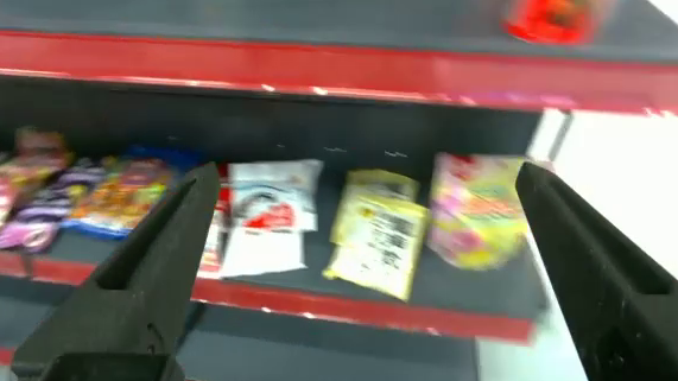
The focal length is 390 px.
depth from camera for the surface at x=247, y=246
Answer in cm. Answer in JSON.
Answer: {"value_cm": 68.5}
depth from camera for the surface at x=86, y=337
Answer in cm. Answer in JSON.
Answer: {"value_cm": 6.7}
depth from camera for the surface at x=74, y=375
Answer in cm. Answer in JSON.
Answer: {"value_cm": 6.2}
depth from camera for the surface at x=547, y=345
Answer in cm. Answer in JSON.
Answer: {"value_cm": 112.9}
